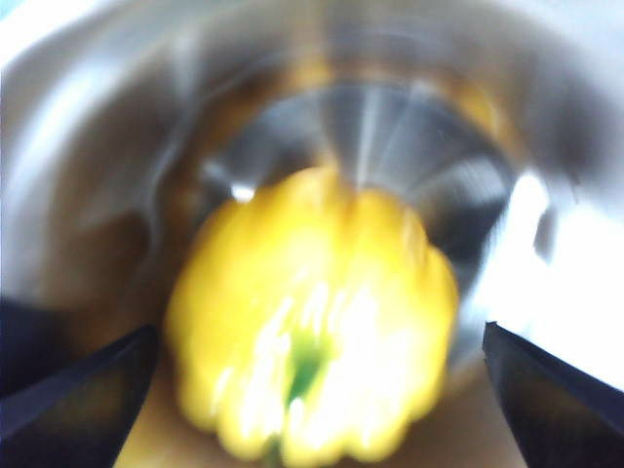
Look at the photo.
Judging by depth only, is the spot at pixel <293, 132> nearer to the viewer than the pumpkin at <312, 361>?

no

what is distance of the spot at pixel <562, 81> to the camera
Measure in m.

0.127 m

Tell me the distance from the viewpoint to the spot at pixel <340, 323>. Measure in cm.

10.5 cm

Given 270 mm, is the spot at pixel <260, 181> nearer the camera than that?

yes

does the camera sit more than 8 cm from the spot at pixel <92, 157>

yes

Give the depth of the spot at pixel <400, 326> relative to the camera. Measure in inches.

4.2 in

